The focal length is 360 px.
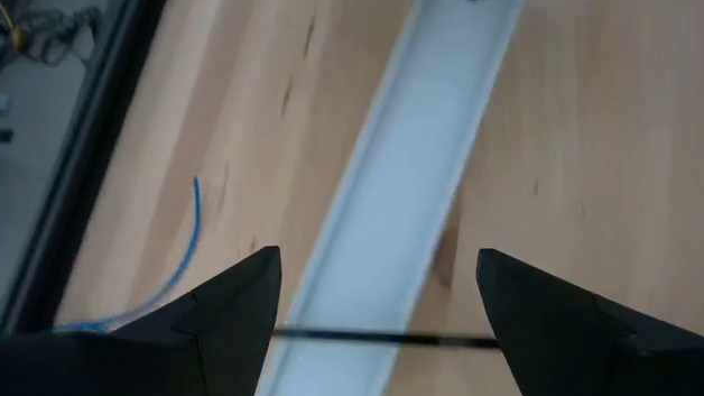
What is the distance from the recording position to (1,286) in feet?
0.707

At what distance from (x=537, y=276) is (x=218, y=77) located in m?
0.228

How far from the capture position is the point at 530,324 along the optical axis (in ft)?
0.266

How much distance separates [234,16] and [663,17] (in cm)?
24.7

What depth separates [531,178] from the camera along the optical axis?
16.2 cm

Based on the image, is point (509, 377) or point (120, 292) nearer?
point (509, 377)

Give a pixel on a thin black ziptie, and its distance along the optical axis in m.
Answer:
(383,337), 0.159 m

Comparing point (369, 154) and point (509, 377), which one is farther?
point (369, 154)

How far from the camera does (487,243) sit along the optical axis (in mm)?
159

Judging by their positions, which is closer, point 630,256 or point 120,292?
point 630,256

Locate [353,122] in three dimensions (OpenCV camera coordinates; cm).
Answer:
(0.1, -4.1, 20.0)

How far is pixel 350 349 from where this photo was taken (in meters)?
0.162

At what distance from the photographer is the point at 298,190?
0.197m

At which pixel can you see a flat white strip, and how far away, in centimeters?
[407,190], 17.7 centimeters

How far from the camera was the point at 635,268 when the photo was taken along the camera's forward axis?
14.0 centimetres

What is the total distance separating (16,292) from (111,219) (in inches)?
2.50

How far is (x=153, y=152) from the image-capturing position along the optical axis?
0.239 meters

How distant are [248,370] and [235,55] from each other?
21.8cm

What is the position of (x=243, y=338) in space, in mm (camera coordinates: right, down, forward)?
(-23, 29, 75)

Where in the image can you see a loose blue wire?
(194, 227)
